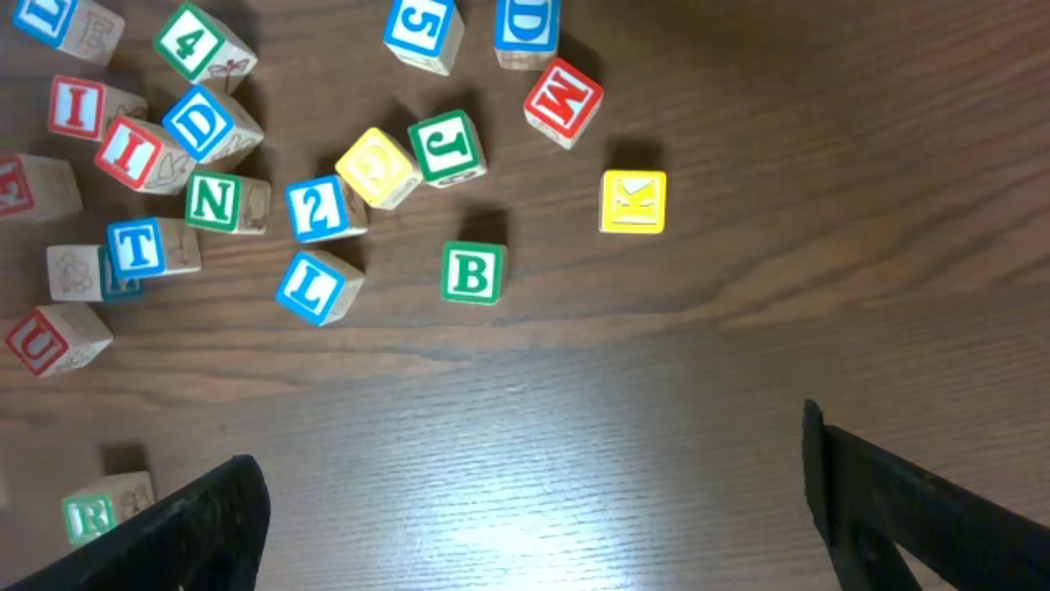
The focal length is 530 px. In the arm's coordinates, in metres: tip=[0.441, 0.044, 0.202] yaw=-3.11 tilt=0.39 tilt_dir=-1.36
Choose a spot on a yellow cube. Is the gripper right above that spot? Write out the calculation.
Yellow cube: pixel (378, 166)
Spot straight below the gripper: (549, 337)
Gap right in the image: about -0.086 m
Gap up in the image: about 0.091 m
Image right, in the arm's axes = (cos(yaw), sin(yaw)) = (cos(-3.11), sin(-3.11)) = (-1.000, -0.032)
Image up, in the arm's axes = (-sin(yaw), cos(yaw)) = (0.032, -1.000)
Move = gap right * image right + gap up * image up = -0.086 * (-1.000, -0.032) + 0.091 * (0.032, -1.000) = (0.089, -0.088) m
New position = tip + move = (0.441, 0.044) + (0.089, -0.088) = (0.530, -0.044) m
Distance to move = sqrt(0.089^2 + (-0.088)^2) = 0.125 m
Lined up (within 0.02 m)? 0.125 >= 0.02, so no
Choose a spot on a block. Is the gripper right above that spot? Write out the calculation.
Block: pixel (563, 100)
Spot straight below the gripper: (549, 337)
Gap right in the image: about 0.008 m
Gap up in the image: about 0.122 m
Image right, in the arm's axes = (cos(yaw), sin(yaw)) = (cos(-3.11), sin(-3.11)) = (-1.000, -0.032)
Image up, in the arm's axes = (-sin(yaw), cos(yaw)) = (0.032, -1.000)
Move = gap right * image right + gap up * image up = 0.008 * (-1.000, -0.032) + 0.122 * (0.032, -1.000) = (-0.004, -0.122) m
New position = tip + move = (0.441, 0.044) + (-0.004, -0.122) = (0.437, -0.078) m
Distance to move = sqrt((-0.004)^2 + (-0.122)^2) = 0.122 m
Lined up (within 0.02 m)? 0.122 >= 0.02, so no
